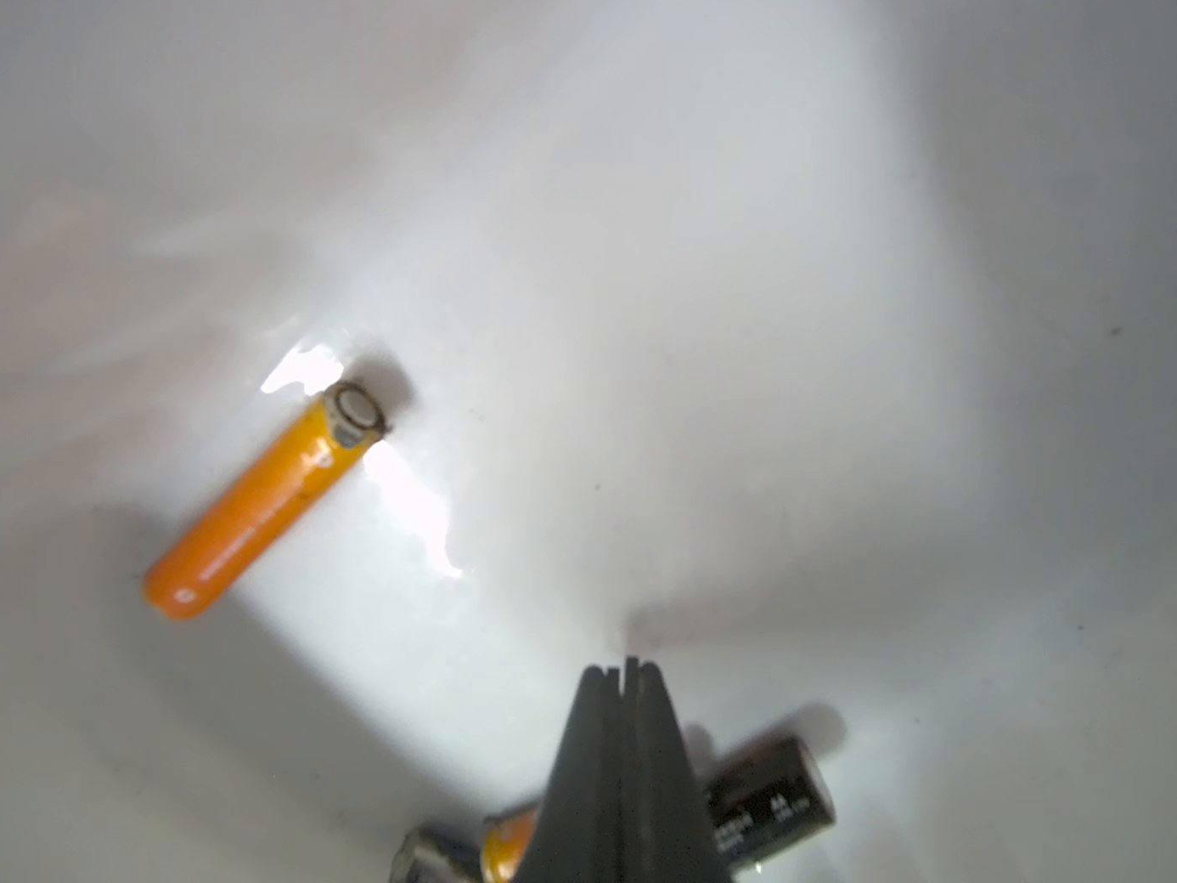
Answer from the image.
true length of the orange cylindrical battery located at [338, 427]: 4.7 centimeters
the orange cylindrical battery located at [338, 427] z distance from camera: 8.4 centimeters
